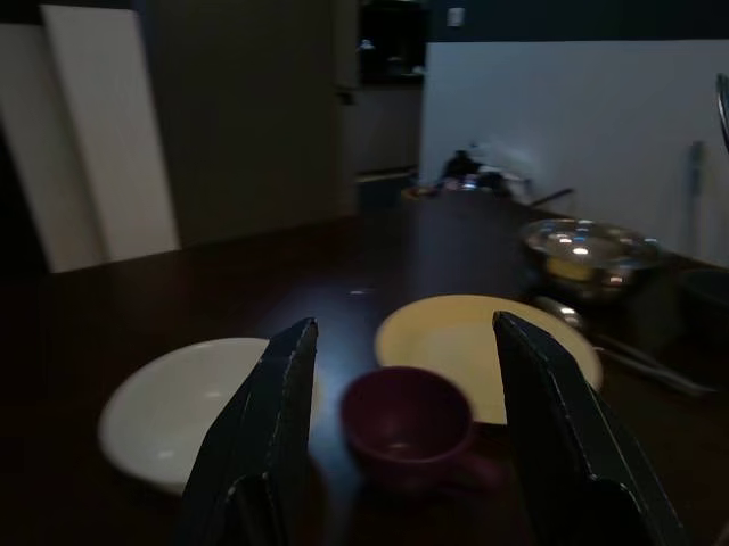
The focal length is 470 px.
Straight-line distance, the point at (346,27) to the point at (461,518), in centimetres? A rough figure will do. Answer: 103 cm
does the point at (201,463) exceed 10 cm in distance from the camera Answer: No
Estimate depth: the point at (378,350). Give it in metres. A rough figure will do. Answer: 0.46 m
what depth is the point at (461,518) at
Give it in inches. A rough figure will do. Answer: 12 in
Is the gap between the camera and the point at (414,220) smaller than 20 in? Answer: No
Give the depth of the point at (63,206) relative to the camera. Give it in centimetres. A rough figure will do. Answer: 94 cm
